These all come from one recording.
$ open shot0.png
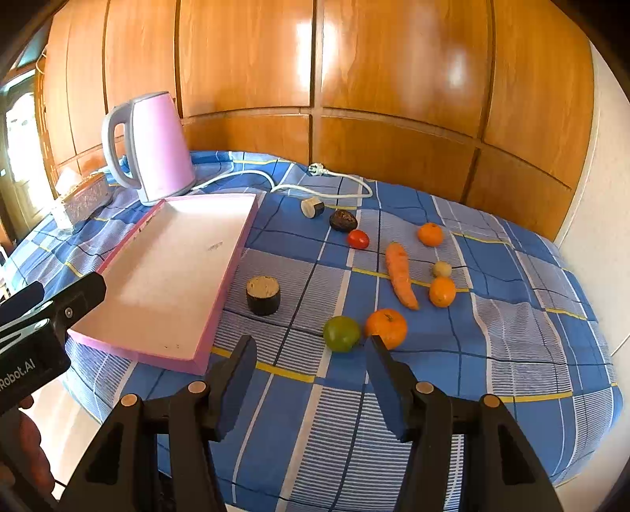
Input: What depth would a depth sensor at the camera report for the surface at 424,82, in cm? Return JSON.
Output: {"estimate_cm": 34.4}
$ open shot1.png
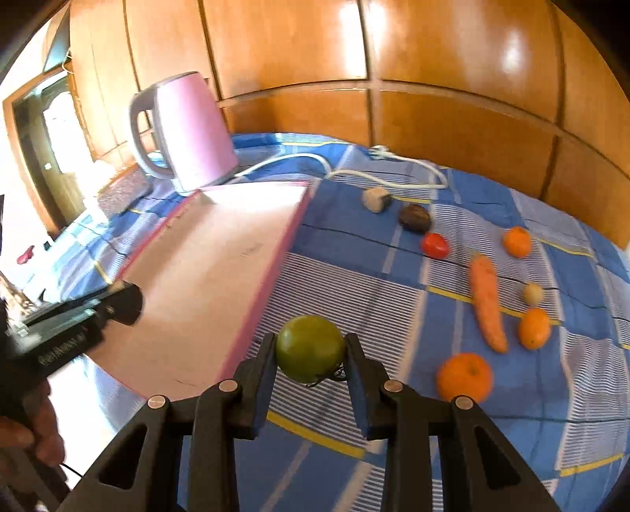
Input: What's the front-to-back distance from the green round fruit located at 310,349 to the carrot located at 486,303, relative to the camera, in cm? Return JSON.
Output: {"estimate_cm": 6.6}
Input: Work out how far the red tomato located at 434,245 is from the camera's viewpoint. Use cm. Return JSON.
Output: {"estimate_cm": 22.5}
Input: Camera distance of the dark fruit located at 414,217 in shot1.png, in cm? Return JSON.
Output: {"estimate_cm": 25.8}
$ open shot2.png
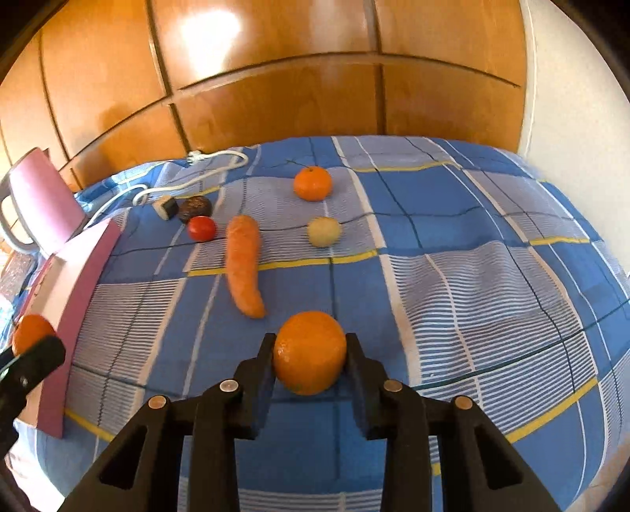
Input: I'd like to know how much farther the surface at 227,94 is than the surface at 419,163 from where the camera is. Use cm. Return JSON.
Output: {"estimate_cm": 4.8}
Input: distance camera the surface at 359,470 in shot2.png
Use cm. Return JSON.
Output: {"estimate_cm": 8.5}
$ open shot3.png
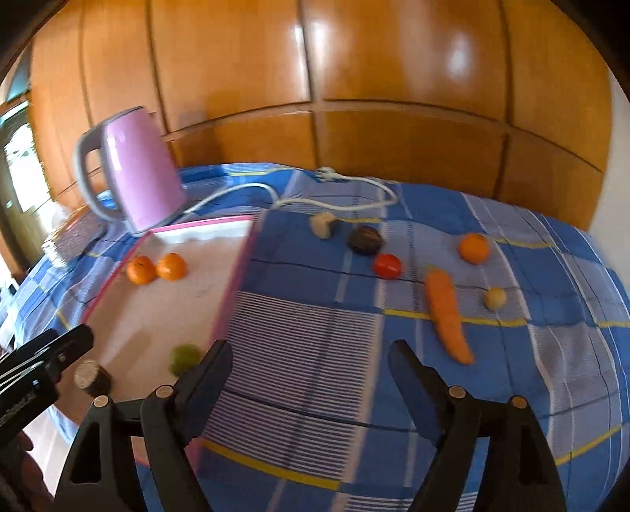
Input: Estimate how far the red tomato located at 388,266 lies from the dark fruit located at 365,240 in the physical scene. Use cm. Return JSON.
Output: {"estimate_cm": 4.9}
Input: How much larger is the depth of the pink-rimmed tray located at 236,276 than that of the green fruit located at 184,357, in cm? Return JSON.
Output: {"estimate_cm": 8.1}
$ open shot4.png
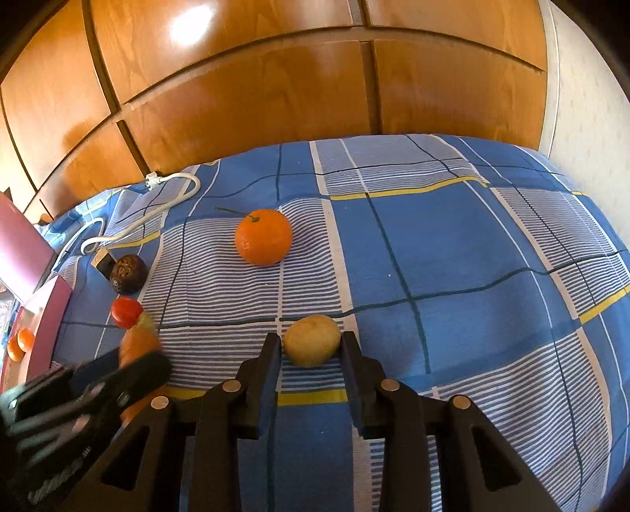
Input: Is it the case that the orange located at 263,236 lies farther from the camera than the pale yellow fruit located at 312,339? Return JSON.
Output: {"estimate": true}
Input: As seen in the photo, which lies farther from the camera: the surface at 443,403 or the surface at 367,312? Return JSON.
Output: {"estimate": "surface at 367,312"}
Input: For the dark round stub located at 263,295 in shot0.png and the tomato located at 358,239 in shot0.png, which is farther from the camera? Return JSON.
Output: {"estimate": "tomato"}
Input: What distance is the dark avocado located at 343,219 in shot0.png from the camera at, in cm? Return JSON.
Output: {"estimate_cm": 35.5}
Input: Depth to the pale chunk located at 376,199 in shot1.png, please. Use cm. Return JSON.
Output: {"estimate_cm": 28.2}
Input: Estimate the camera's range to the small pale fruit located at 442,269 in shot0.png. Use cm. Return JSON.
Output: {"estimate_cm": 28.5}
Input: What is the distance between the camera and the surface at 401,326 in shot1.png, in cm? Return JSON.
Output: {"estimate_cm": 18.4}
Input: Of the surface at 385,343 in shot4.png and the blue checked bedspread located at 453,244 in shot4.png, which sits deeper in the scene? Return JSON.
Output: {"estimate": "blue checked bedspread located at 453,244 in shot4.png"}
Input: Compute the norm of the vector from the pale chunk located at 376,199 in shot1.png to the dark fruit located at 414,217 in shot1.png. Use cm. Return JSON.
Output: {"estimate_cm": 5.3}
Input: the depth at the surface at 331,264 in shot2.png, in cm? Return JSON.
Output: {"estimate_cm": 18.5}
